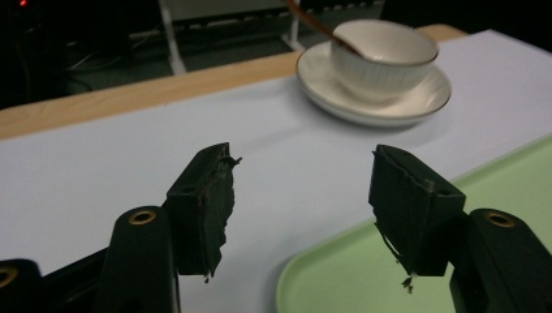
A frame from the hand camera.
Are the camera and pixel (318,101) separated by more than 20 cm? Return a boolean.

true

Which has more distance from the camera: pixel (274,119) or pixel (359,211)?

pixel (274,119)

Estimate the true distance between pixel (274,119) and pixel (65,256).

22.2 cm

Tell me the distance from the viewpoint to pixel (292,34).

176.7 cm

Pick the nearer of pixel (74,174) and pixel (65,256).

pixel (65,256)

